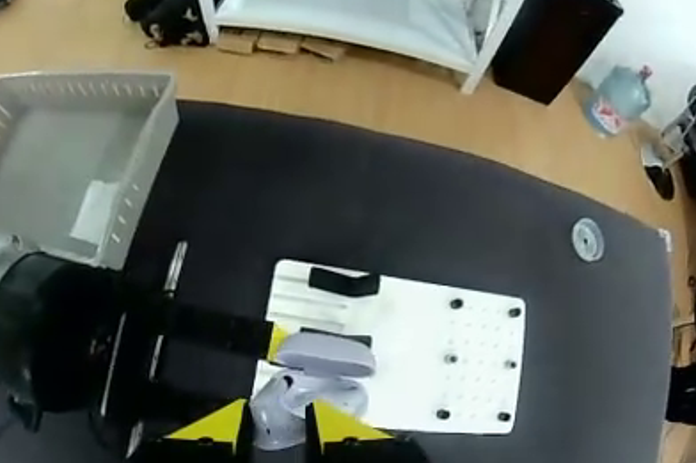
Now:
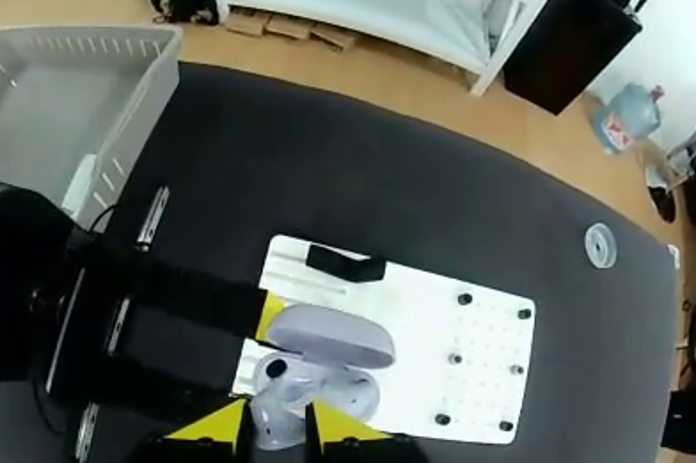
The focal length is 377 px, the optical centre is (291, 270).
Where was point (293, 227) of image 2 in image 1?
[295, 252]
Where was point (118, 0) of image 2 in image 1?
[108, 27]
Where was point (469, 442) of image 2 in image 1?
[470, 434]
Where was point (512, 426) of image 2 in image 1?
[510, 417]
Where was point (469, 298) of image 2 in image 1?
[461, 303]
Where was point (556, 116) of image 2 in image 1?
[547, 106]
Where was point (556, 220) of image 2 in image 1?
[543, 221]
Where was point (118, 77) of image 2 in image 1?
[120, 118]
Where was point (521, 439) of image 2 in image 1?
[519, 429]
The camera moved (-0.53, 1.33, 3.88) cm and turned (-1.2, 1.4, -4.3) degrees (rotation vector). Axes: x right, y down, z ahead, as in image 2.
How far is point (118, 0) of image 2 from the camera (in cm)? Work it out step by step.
Match in image 1: (108, 27)
Lens distortion: too large to triangulate
Estimated depth ≈ 137.7 cm
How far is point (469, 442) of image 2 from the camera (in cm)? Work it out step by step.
Match in image 1: (470, 434)
Lens distortion: too large to triangulate
Estimated depth ≈ 32.3 cm
